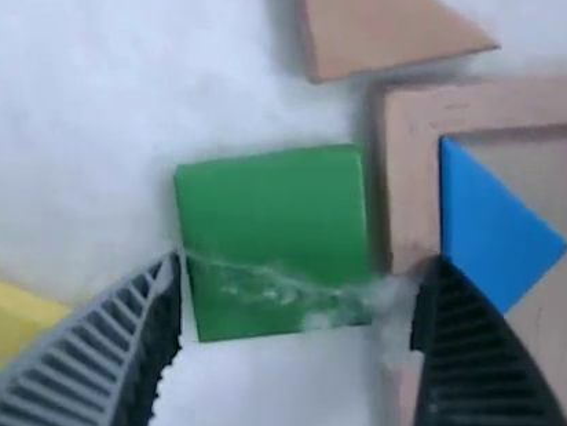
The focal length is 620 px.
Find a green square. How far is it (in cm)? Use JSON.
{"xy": [273, 218], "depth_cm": 11.6}
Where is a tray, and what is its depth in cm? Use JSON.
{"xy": [405, 128], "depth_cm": 11.7}
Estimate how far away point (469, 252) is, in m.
0.122
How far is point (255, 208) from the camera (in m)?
0.116
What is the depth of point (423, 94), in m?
0.115
